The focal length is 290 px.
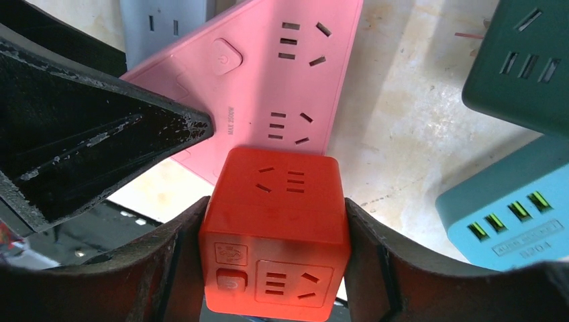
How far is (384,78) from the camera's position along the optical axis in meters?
0.167

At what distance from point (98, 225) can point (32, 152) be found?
221 mm

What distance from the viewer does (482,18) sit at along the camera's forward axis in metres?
0.143

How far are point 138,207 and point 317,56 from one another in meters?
0.222

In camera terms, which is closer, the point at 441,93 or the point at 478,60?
the point at 478,60

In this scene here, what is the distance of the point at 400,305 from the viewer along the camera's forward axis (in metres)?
0.069

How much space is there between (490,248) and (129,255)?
178 mm

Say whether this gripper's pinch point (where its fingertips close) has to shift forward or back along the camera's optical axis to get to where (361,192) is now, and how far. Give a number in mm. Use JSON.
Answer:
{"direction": "forward", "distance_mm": 52}

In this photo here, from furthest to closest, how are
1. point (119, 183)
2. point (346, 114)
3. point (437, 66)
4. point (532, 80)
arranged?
point (346, 114) > point (437, 66) > point (119, 183) > point (532, 80)

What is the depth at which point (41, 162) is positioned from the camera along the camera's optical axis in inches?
4.10

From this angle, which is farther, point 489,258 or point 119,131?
point 489,258

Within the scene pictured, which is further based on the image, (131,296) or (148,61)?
(148,61)

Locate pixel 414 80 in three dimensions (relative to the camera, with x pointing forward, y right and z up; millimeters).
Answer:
(163, 73, 47)

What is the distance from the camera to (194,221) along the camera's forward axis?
109 mm

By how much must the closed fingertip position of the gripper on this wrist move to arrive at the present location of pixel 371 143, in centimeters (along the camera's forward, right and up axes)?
(3.6, 5.9, 3.3)

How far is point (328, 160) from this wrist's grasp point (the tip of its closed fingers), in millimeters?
34

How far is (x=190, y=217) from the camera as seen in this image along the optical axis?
11.1 centimetres

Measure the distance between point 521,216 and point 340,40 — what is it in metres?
0.131

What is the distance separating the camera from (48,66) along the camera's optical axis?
9.2 centimetres

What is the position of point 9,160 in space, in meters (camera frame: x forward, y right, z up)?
(0.097, -0.093, 0.001)

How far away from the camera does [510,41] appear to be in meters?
0.107

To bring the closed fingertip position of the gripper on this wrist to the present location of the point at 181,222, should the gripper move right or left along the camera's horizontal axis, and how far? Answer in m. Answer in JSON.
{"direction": "left", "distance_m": 0.034}

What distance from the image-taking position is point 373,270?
0.293 ft

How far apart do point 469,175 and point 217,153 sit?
0.151m

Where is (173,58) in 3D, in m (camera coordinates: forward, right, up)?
(0.133, -0.051, 0.048)

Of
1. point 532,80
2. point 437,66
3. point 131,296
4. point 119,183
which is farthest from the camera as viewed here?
point 437,66
